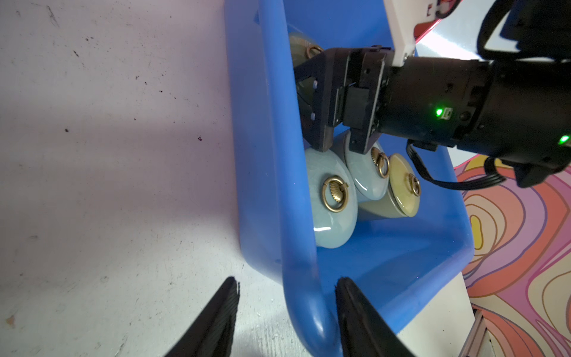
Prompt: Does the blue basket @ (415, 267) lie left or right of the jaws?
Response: right

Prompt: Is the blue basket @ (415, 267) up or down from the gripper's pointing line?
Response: down

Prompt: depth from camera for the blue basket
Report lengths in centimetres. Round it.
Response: 19 cm

